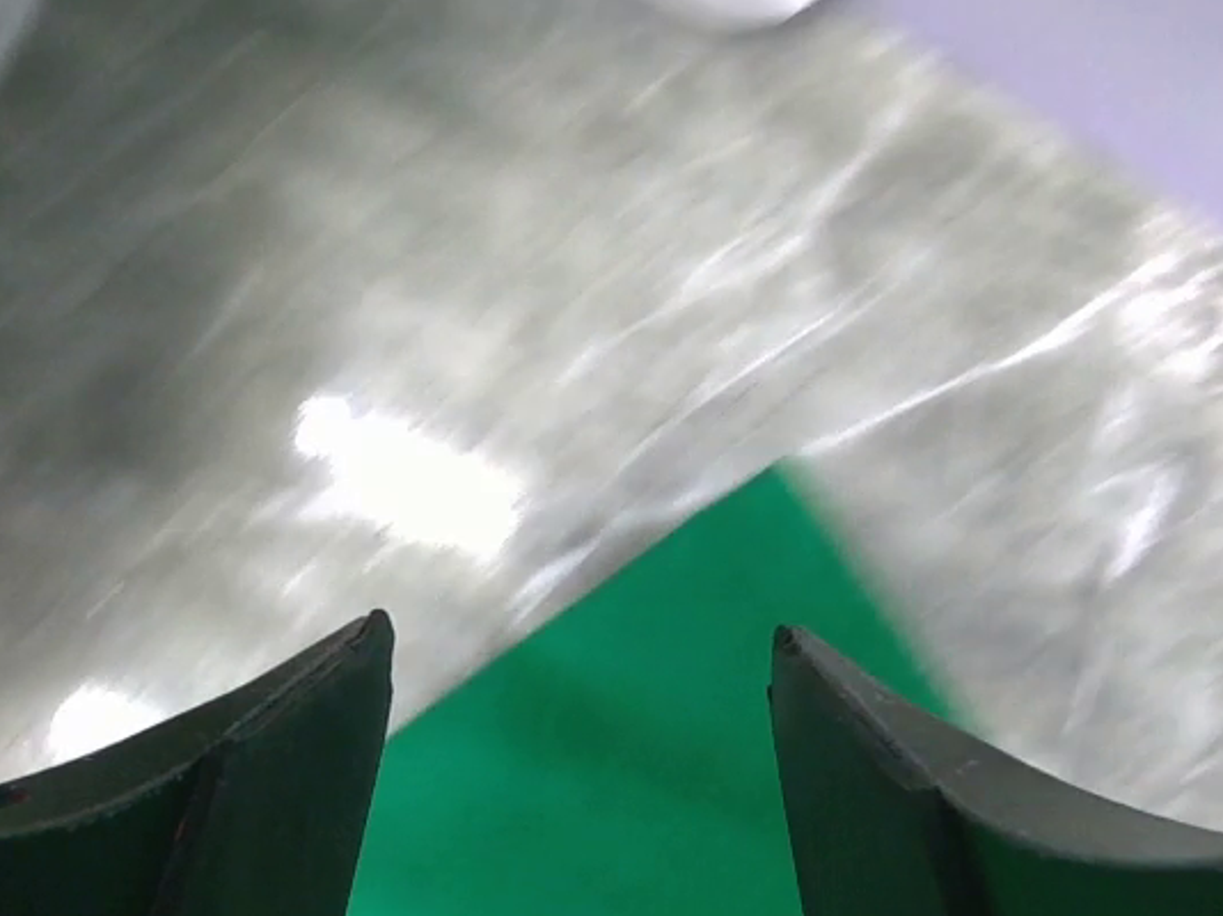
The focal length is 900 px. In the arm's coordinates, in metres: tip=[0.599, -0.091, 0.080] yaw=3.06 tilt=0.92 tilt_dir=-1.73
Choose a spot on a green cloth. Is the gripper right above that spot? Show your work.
Green cloth: at (576, 907)
Spot straight below the gripper: (564, 618)
Offset right in the image ≈ 0.005 m
Offset up in the image ≈ -0.068 m
Image right, in the arm's axes = (cos(yaw), sin(yaw)) = (cos(3.06), sin(3.06)) = (-0.997, 0.082)
Image up, in the arm's axes = (-sin(yaw), cos(yaw)) = (-0.082, -0.997)
Move = offset right × image right + offset up × image up = 0.005 × (-0.997, 0.082) + (-0.068) × (-0.082, -0.997) = (0.001, 0.068) m
Target = tip + move = (0.599, -0.091) + (0.001, 0.068) = (0.600, -0.023) m
Distance to move = √(0.001² + 0.068²) = 0.068 m
Lined up (within 0.02 m)? 0.068 ≥ 0.02, so no
